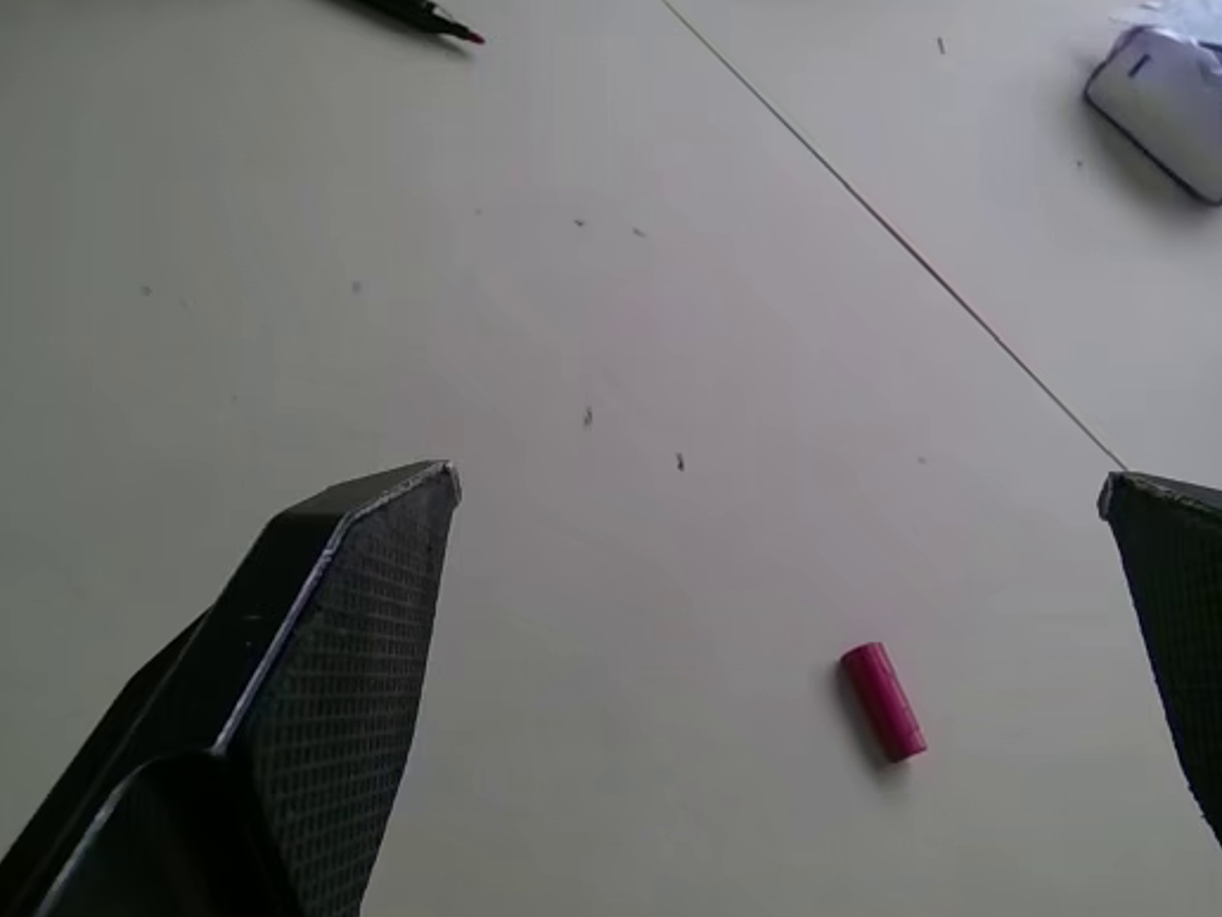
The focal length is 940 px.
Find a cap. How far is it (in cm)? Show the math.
Pixel: (879, 700)
Edge pixels: (858, 648), (909, 757)
Size in the image = √((909 - 858)² + (757 - 648)²) = 120 px
True size ≈ 3.2 cm
Depth = focal length × true size / size in the image = 940 × 3.2 / 120 = 25.1 cm
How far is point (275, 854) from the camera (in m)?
0.062
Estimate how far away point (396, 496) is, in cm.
8.6
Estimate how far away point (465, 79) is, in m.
0.355
